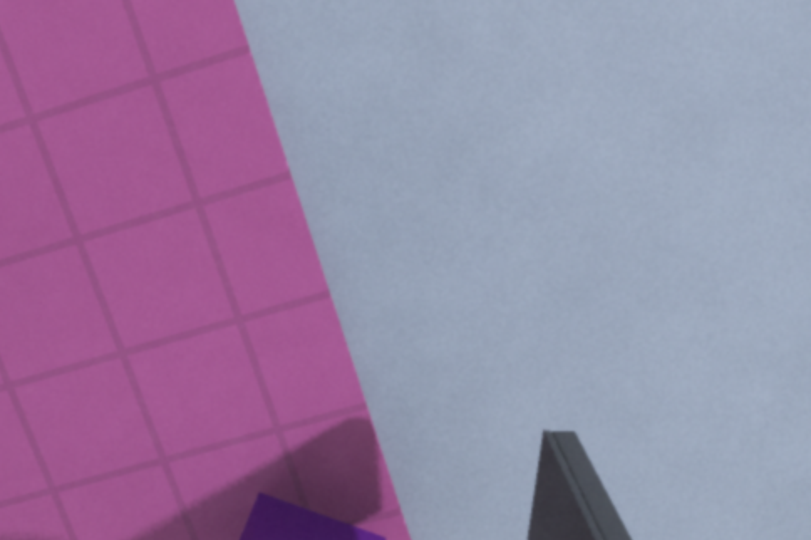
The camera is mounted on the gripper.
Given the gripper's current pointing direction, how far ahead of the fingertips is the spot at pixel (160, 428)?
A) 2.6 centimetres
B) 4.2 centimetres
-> A
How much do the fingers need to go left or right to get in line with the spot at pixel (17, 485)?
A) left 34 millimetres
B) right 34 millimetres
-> A
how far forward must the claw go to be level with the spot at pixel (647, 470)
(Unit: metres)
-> 0.023 metres.
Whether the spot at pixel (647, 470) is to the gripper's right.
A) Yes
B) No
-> A
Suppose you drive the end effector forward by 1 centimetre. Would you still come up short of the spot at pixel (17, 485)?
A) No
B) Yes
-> B
